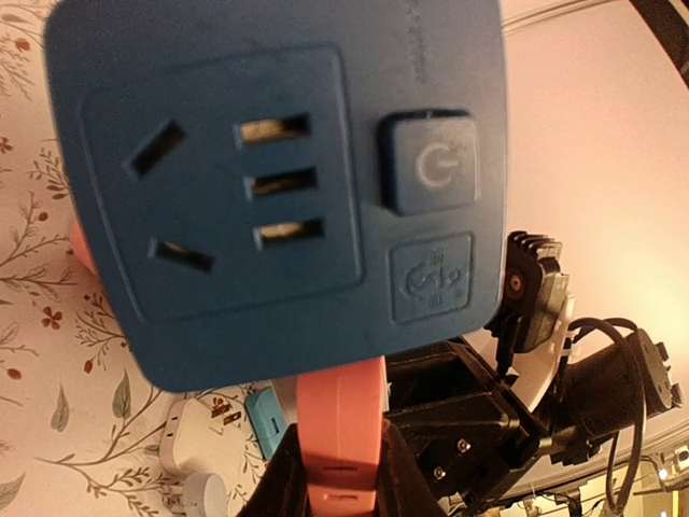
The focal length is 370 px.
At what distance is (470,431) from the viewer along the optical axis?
0.142 m

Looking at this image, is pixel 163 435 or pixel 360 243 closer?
pixel 360 243

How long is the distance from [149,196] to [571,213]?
0.820 m

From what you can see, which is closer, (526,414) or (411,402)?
(526,414)

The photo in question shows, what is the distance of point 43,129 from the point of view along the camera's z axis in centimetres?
18.8

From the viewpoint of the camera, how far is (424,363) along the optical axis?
18.1cm

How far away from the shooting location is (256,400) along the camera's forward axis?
0.936 feet

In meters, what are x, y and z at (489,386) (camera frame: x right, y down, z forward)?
(0.076, 0.068, 0.170)

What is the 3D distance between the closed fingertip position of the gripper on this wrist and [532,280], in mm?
107

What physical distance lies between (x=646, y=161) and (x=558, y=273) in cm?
78.1

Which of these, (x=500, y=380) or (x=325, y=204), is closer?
(x=325, y=204)

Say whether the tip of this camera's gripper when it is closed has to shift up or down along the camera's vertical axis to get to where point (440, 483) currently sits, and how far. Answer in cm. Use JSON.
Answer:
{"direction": "down", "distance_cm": 6.0}

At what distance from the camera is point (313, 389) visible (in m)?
0.068

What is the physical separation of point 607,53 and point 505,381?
2.984 ft

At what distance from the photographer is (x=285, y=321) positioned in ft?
0.162

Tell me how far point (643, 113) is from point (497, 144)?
36.72 inches

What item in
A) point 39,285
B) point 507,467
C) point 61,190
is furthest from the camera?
point 61,190

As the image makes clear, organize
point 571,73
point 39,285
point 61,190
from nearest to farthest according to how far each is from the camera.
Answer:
point 39,285 < point 61,190 < point 571,73

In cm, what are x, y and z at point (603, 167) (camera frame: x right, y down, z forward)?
(57.4, -18.8, 64.8)

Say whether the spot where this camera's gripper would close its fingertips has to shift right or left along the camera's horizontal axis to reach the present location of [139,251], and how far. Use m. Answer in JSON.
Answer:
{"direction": "left", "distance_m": 0.026}

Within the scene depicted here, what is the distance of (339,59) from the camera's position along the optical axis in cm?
3.8

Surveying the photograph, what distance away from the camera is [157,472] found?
18.6 centimetres

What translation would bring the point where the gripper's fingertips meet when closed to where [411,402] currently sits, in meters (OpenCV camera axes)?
(0.039, 0.031, 0.098)

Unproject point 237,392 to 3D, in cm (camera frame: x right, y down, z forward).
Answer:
(-8.5, 11.5, 28.0)

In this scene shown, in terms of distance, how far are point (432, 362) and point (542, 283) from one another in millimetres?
72

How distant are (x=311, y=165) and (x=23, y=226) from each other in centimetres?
22.1

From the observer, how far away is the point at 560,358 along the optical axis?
15.7 centimetres
